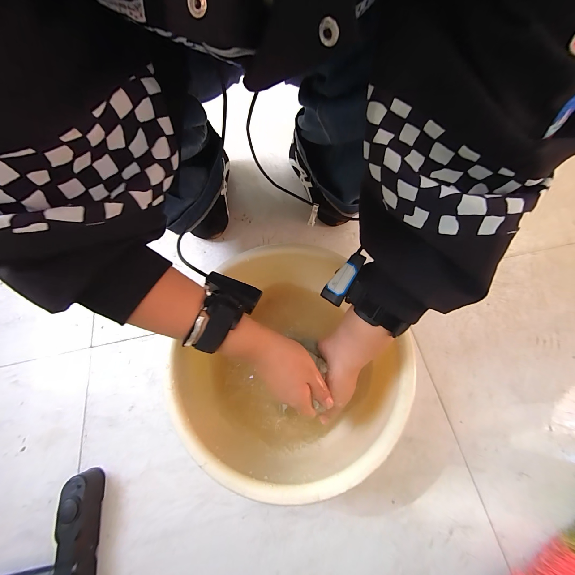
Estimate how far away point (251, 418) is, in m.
0.336
